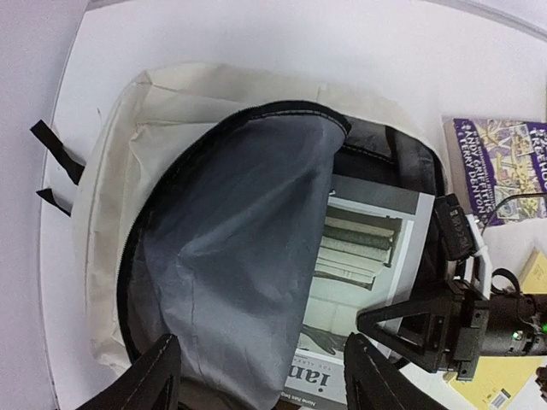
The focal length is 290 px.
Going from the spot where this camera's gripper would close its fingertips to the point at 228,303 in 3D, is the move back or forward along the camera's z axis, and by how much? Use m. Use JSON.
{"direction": "forward", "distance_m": 0.103}

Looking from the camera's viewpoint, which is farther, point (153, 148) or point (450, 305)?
point (153, 148)

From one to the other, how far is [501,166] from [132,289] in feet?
1.338

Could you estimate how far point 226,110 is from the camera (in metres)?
0.254

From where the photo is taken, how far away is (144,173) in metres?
0.238

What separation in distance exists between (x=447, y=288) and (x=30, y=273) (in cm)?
50.8

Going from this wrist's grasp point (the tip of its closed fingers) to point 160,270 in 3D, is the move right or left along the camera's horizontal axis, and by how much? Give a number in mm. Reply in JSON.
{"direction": "left", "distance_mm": 77}

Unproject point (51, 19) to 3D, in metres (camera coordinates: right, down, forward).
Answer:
(-0.337, -0.283, 0.308)

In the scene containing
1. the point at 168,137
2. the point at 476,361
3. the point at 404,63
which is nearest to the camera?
the point at 476,361

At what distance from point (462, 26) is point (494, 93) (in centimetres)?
11.1

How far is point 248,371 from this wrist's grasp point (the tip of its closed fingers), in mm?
130

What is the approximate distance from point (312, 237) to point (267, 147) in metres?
0.074

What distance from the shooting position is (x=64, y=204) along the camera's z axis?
33.0 cm

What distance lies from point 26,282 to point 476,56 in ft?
2.361

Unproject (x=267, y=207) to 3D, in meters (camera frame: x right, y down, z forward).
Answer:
(0.001, 0.005, 0.205)

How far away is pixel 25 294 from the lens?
1.000ft

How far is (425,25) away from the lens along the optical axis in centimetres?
31.1

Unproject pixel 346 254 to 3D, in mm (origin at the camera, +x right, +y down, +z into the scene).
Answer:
(66, 45, 232)

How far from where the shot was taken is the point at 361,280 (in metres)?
0.226

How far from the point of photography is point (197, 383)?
194mm

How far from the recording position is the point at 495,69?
11.77 inches

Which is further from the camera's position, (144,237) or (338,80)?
(338,80)

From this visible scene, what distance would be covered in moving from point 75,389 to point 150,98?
0.429m

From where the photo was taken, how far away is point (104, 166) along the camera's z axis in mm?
239

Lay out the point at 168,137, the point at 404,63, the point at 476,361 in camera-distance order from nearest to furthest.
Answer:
the point at 476,361 → the point at 168,137 → the point at 404,63

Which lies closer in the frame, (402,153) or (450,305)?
(450,305)

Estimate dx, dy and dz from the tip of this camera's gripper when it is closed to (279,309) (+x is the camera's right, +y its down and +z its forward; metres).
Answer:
(0.010, 0.028, 0.107)
